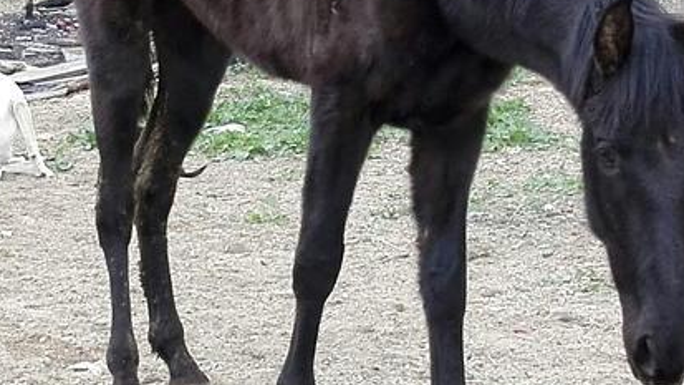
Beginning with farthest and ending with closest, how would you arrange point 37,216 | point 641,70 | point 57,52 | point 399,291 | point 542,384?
1. point 57,52
2. point 37,216
3. point 399,291
4. point 542,384
5. point 641,70

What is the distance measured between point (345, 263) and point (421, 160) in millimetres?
2509

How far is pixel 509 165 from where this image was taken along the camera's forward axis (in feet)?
30.5

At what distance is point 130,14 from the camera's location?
17.9 feet

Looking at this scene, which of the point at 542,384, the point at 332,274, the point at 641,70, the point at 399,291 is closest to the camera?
the point at 641,70

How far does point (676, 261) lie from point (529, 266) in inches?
137

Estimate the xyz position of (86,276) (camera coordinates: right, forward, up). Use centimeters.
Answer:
(-118, 723, -39)

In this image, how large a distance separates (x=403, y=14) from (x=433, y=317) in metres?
1.06

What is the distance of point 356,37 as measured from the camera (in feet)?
14.9

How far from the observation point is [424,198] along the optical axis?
4987mm

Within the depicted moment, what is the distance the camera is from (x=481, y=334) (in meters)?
6.28

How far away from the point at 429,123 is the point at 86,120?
22.0 ft

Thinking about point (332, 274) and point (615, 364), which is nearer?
point (332, 274)

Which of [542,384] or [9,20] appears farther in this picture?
[9,20]

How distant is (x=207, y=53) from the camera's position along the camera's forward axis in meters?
5.79

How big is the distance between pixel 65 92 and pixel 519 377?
23.7 feet

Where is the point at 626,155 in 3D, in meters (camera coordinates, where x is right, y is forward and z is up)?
(0.69, 3.86, 0.09)

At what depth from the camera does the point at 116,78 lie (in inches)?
214

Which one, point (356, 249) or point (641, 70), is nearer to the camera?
point (641, 70)

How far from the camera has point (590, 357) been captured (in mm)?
5947

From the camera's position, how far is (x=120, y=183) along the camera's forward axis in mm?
5526

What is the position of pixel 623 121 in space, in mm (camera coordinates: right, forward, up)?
(683, 3831, 171)

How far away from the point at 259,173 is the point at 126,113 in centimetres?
393
